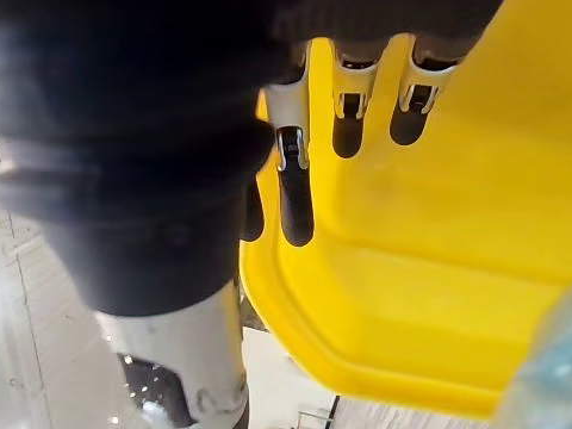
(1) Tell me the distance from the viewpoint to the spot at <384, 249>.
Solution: Around 215 millimeters.
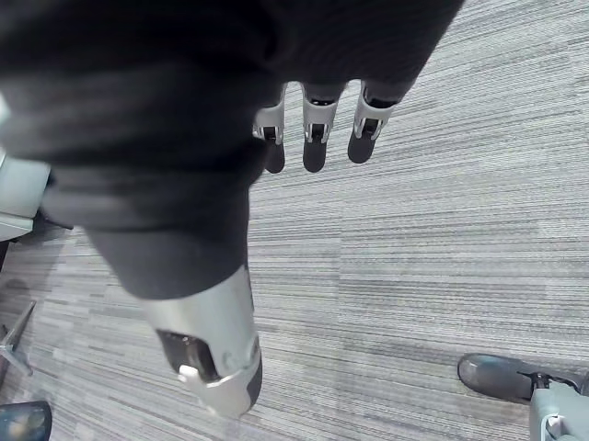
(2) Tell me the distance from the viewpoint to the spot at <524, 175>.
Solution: Around 521 millimeters.
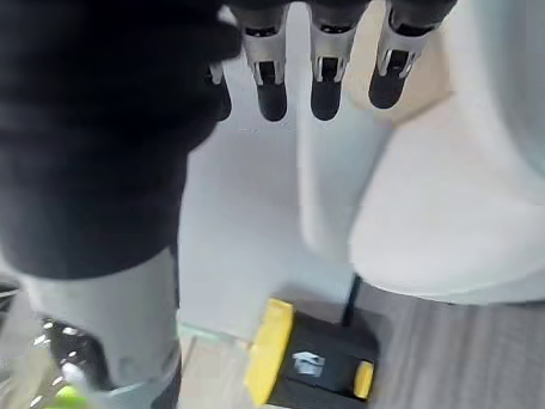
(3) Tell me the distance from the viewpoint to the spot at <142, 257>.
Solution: Around 69 millimeters.
